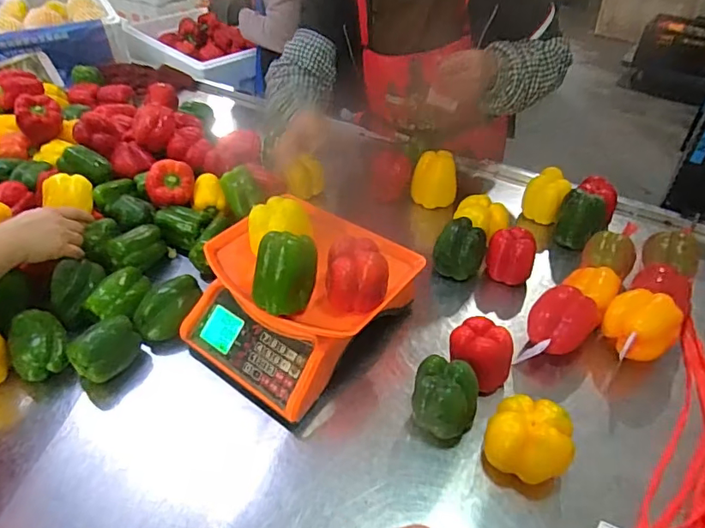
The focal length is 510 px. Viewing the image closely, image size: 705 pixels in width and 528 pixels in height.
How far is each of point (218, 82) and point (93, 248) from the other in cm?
98.8

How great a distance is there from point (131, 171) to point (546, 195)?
870 mm

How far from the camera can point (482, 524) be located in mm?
595

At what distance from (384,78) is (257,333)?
0.64 m

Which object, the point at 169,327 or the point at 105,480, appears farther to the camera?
the point at 169,327

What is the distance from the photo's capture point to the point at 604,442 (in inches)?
26.48

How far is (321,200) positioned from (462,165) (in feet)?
1.24

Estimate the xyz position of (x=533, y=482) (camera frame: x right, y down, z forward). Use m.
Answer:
(0.215, 0.259, 0.603)

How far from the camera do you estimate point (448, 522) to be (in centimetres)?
59.2

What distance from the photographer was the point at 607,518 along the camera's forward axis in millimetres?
596

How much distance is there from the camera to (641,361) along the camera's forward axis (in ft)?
2.47

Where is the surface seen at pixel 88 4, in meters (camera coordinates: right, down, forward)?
(-0.805, -0.792, 1.536)

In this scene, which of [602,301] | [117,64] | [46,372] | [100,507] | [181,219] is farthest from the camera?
[117,64]

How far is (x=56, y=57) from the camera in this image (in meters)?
1.45

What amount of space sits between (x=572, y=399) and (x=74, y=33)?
156.5 cm

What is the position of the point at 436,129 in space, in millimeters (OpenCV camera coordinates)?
(193, -312, 1169)

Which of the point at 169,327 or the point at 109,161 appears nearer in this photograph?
the point at 169,327

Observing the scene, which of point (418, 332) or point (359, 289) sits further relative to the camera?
point (418, 332)

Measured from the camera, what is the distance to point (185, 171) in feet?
3.19

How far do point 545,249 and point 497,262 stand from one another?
0.662 feet

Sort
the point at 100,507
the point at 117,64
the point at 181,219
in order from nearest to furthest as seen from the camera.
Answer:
the point at 100,507, the point at 181,219, the point at 117,64

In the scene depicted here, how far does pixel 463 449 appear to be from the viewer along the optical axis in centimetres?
66.0

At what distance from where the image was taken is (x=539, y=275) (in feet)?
3.26
